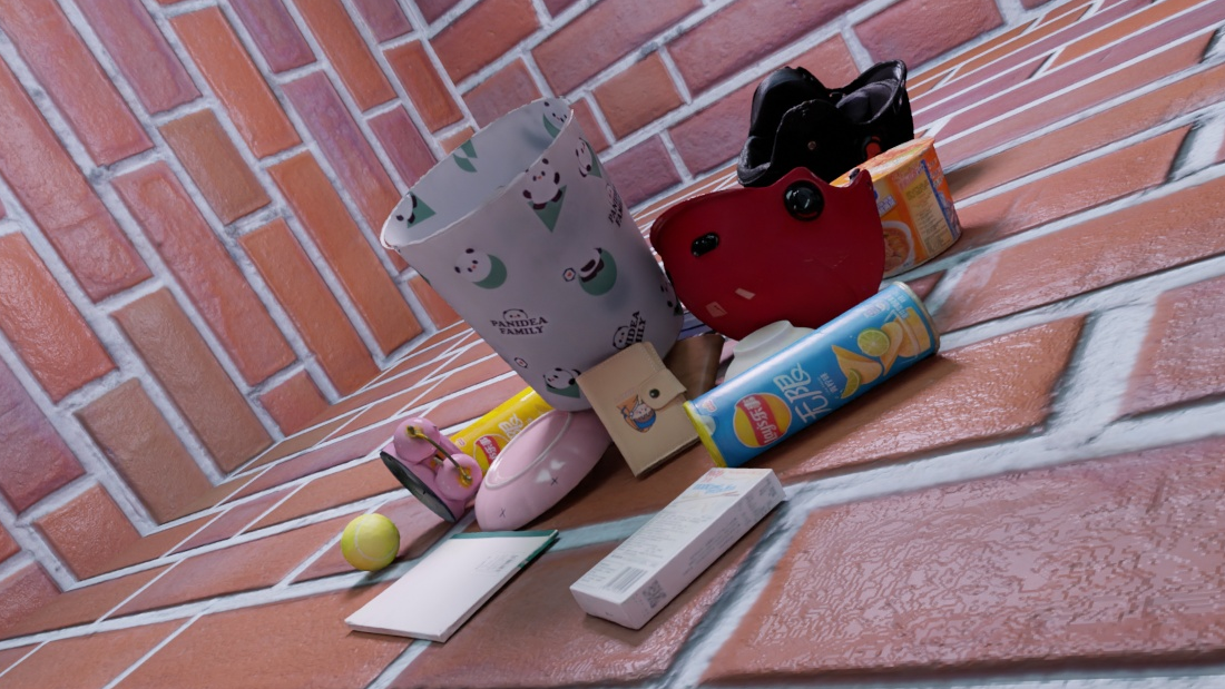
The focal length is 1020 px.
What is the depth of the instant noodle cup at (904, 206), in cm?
116.0
